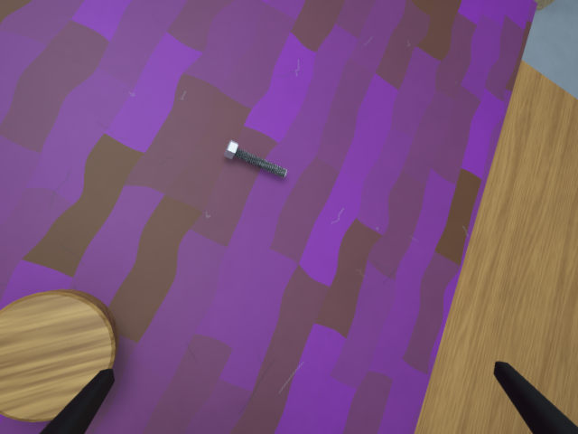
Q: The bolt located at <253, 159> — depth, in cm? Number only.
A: 23.5
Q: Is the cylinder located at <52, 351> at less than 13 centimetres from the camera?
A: no
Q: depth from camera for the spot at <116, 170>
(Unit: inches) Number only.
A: 8.5
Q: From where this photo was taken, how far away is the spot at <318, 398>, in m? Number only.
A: 0.237
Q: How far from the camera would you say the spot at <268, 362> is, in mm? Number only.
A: 230
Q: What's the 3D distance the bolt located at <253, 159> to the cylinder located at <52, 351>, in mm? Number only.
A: 137
